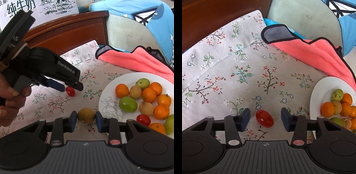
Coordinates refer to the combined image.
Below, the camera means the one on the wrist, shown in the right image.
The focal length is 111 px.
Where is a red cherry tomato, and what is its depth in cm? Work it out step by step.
Pixel: (264, 118)
Edges: (256, 111), (272, 125)
Span in the image = √((272 − 256)² + (125 − 111)²) = 21 px
Actual span ≈ 3.2 cm
Depth = focal length × actual span / span in the image = 111 × 3.2 / 21 = 16.9 cm
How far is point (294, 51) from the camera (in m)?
0.247
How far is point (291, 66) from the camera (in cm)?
24.0
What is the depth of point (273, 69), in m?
0.223
